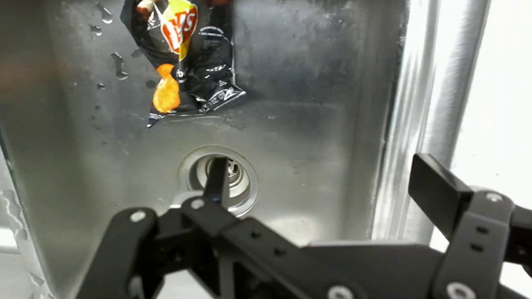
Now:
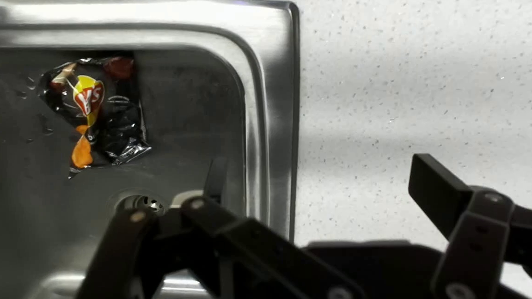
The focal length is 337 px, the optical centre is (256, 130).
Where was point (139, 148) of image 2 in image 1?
[231, 93]
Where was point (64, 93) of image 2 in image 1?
[150, 21]
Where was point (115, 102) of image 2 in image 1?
[208, 35]
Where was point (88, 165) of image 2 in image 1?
[172, 109]
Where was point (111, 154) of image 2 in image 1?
[198, 98]
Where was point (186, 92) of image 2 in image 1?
[288, 26]
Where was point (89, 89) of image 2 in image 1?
[183, 14]
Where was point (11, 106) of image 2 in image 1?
[84, 42]
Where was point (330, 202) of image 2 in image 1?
[503, 154]
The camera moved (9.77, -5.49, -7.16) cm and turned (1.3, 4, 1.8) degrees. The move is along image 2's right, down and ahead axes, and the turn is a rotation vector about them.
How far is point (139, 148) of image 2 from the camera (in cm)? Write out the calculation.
Match in image 1: (231, 93)
Lens distortion: small
Without the rotation = (231, 93) rotated by (-1.3, -4, -1.8) degrees = (206, 102)
Disparity in x = 206 - 139 = 67 px
Pixels from centre = 206 - 256 = -50 px
Depth = (focal length × move right - pixels from centre × move ahead) / disparity = (337 × 9.77 - (-50) × (-7.16)) / 67 = (3292.49 - 358) / 67 = 2934.49 / 67 = 43.8 cm
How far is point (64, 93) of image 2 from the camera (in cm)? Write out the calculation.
Match in image 1: (150, 21)
Lens distortion: small
Without the rotation = (150, 21) rotated by (-1.3, -4, -1.8) degrees = (121, 31)
Disparity in y = 31 - 93 = -62 px
Pixels from centre = 31 - 130 = -99 px
Depth = (focal length × move down - pixels from centre × move ahead) / disparity = (337 × (-5.49) - (-99) × (-7.16)) / (-62) = (-1850.13 - 708.84) / (-62) = -2558.97 / (-62) = 41.3 cm
